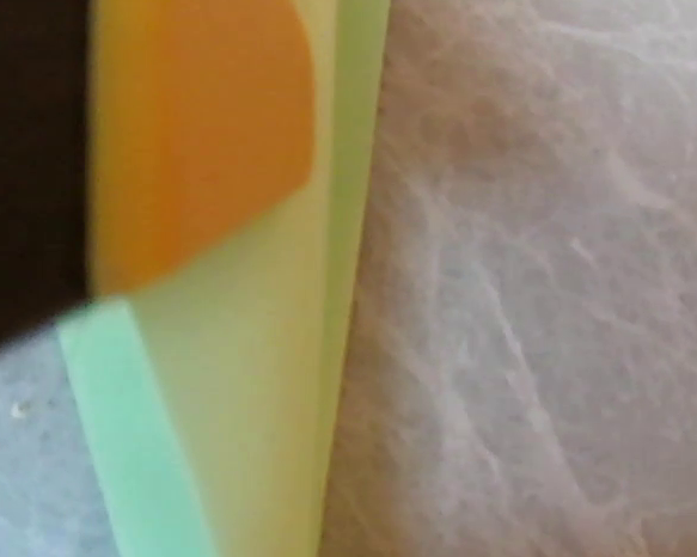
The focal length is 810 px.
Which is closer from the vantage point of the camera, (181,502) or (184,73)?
(184,73)

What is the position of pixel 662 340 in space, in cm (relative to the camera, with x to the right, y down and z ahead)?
(3.9, 0.7, 9.5)

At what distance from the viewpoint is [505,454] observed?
0.095m

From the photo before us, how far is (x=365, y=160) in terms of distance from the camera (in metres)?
0.110

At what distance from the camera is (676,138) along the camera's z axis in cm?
10.1

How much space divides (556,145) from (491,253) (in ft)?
0.058

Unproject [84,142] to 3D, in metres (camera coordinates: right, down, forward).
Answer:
(-0.015, -0.008, 0.044)

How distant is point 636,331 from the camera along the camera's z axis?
9.6 cm

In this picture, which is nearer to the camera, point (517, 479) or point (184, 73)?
point (184, 73)

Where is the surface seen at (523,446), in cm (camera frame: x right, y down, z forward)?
(2.2, 2.0, 9.5)

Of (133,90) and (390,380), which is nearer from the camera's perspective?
(133,90)

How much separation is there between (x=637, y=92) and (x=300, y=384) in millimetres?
61

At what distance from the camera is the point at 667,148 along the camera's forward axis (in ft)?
0.330

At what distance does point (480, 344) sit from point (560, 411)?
0.013 meters

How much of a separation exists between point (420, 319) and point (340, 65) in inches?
1.60

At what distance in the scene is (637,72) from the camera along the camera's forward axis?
0.104 metres

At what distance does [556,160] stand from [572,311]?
0.020 m

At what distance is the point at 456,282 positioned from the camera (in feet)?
0.328

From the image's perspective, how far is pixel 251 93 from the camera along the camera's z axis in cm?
7.2

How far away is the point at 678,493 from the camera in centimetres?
9.0
